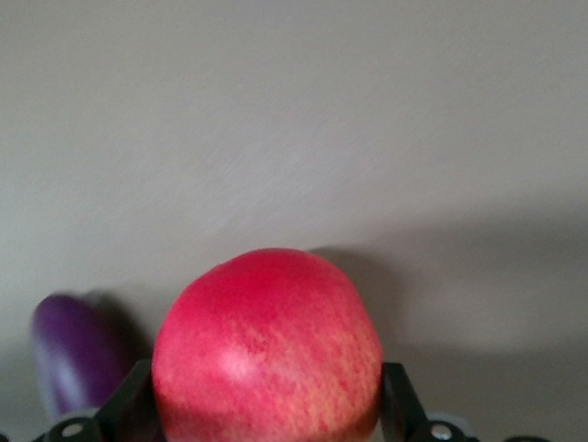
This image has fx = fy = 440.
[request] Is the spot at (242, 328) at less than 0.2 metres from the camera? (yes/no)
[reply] yes
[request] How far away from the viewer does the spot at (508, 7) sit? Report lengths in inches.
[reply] 6.5 inches
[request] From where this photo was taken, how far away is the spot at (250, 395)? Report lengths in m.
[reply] 0.117 metres
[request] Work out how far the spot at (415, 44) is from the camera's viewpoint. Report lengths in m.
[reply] 0.174 metres
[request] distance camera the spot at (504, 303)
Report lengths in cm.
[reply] 16.9 centimetres
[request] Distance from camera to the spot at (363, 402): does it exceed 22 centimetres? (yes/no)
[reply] no
